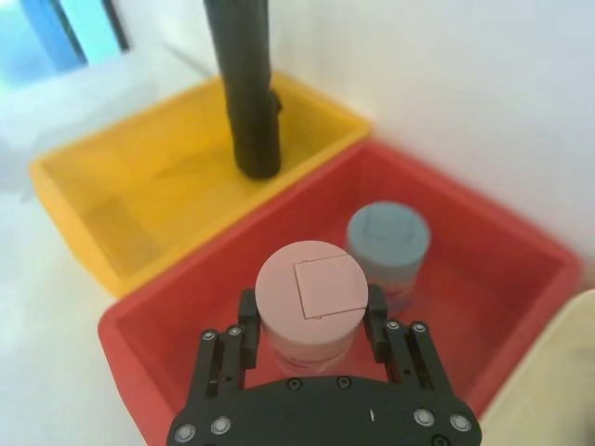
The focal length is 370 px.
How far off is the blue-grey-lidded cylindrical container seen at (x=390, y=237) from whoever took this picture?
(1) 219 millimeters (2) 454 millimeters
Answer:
1
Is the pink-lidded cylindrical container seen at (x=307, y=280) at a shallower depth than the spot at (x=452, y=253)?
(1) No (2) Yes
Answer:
2
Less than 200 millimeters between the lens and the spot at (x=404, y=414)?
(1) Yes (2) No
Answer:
1
